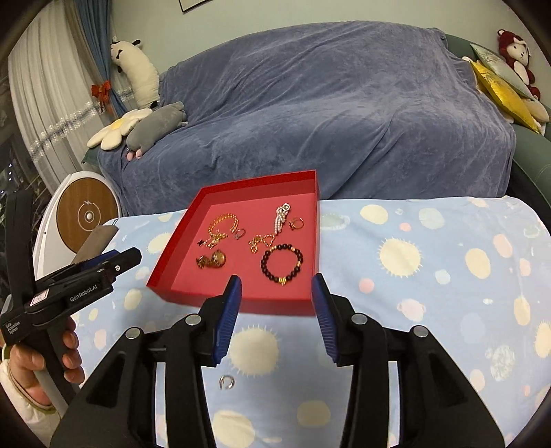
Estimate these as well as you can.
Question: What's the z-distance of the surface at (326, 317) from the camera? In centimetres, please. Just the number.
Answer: 8.9

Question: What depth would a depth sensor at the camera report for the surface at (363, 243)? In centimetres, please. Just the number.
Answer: 28.8

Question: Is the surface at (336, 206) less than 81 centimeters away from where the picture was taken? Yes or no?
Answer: Yes.

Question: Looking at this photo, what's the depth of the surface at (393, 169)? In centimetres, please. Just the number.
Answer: 66.1

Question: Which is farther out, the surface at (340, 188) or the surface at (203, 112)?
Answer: surface at (203, 112)

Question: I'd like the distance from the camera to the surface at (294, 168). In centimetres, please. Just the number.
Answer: 76.4

